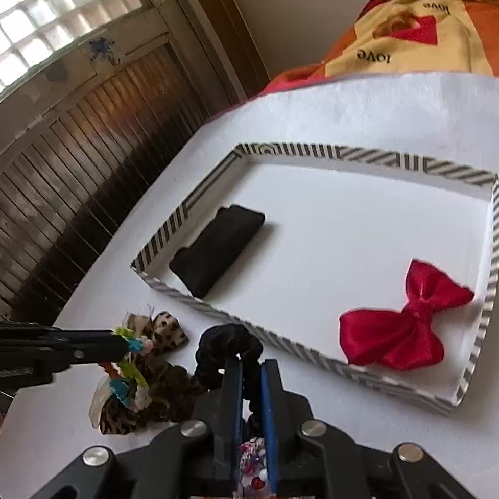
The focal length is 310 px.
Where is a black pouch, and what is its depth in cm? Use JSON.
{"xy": [198, 265], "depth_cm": 29.2}
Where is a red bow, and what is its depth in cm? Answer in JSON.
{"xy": [394, 339], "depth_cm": 18.9}
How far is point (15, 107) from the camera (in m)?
0.329
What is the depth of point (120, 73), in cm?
46.2
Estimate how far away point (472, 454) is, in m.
0.142
